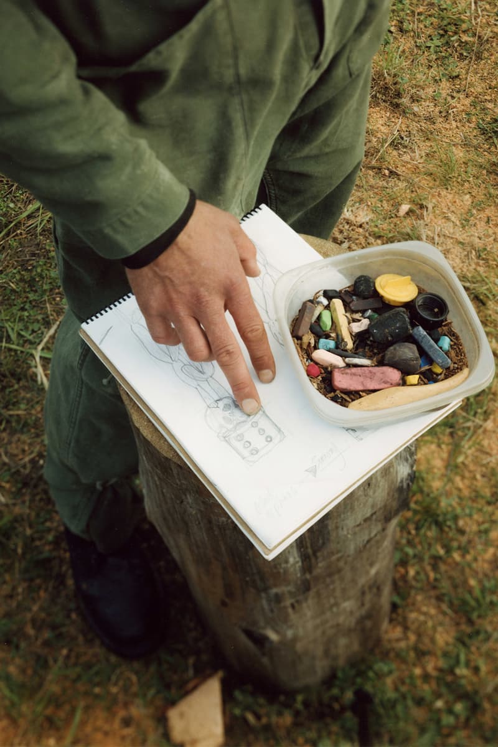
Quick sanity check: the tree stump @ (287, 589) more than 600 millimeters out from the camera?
yes
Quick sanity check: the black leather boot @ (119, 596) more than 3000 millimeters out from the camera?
no
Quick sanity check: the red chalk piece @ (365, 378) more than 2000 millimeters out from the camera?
no
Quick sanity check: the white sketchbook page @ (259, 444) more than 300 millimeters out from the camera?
yes
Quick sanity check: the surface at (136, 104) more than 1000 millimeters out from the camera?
no
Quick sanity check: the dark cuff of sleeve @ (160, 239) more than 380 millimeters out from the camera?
yes
